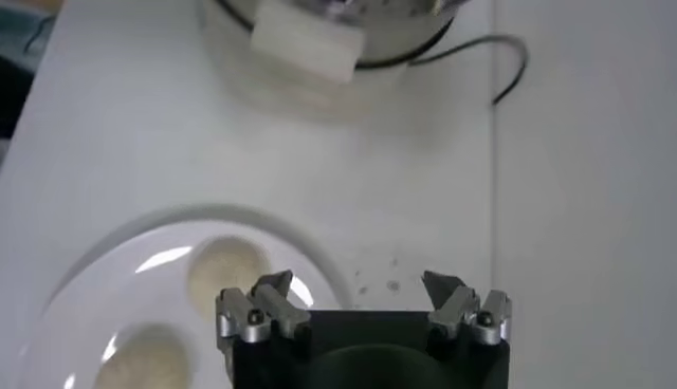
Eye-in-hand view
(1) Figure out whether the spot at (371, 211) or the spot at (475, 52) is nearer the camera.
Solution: the spot at (371, 211)
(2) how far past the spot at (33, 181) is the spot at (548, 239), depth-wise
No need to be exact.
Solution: 11 centimetres
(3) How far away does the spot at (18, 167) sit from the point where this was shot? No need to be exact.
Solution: 35 centimetres
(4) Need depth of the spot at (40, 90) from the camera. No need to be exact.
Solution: 37 centimetres
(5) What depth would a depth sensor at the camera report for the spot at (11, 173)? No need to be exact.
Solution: 35 centimetres
